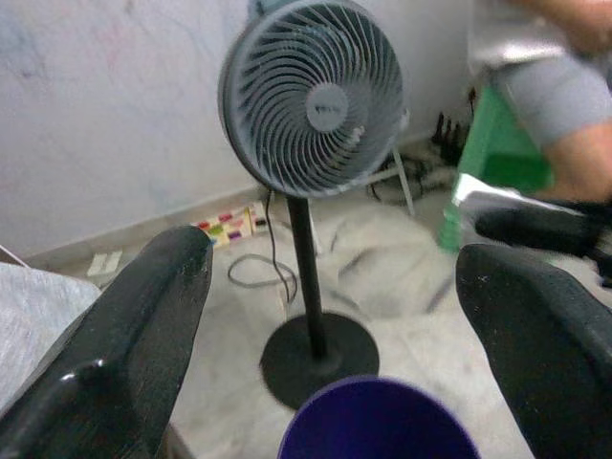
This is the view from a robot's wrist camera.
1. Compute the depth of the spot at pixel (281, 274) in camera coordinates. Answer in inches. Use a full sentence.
The camera sees the spot at pixel (281, 274) at a depth of 48.0 in.
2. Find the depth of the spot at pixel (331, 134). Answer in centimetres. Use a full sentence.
Measured from the camera, the spot at pixel (331, 134) is 53.8 cm away.
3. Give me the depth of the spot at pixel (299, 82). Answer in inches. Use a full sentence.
In camera coordinates, the spot at pixel (299, 82) has a depth of 19.6 in.
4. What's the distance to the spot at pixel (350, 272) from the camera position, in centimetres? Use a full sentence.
The spot at pixel (350, 272) has a depth from the camera of 120.9 cm.
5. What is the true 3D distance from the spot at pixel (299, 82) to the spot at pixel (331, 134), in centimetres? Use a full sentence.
The spot at pixel (299, 82) and the spot at pixel (331, 134) sit about 8.2 cm from each other.
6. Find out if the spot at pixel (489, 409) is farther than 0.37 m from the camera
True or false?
True.
